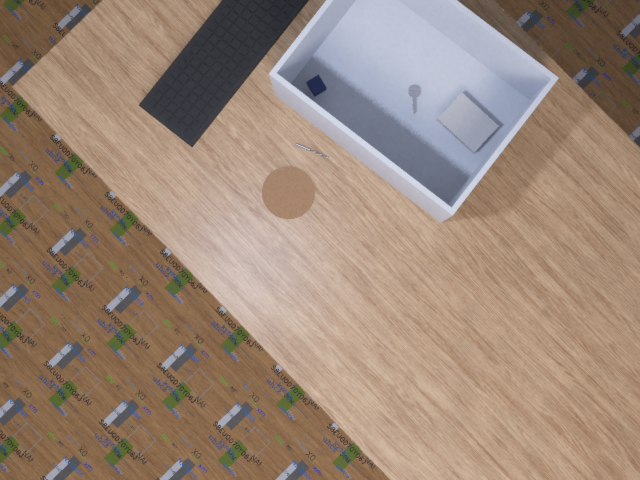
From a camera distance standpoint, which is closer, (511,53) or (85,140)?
(511,53)

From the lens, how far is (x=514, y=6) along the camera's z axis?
3.091 meters

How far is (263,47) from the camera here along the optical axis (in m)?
2.144

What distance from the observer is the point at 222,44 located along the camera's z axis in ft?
7.029

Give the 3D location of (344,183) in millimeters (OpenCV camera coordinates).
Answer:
(47, -108, 2145)

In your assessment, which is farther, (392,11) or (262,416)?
(262,416)

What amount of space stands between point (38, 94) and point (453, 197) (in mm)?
823

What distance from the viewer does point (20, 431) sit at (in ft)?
10.037

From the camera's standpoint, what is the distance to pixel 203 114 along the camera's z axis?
2.137 metres

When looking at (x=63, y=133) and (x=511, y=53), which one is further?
(x=63, y=133)

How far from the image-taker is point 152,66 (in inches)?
85.02

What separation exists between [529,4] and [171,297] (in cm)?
127.4

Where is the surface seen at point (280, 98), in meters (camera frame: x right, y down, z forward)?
(-0.075, -0.270, 2.137)

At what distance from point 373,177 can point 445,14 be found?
1.104ft

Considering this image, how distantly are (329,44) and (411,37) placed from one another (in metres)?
0.158

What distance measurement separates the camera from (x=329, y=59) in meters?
2.153

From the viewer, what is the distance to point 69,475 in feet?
10.014

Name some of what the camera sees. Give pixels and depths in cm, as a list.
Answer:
- block (316, 85): 212.1 cm
- keyboard (217, 63): 214.1 cm
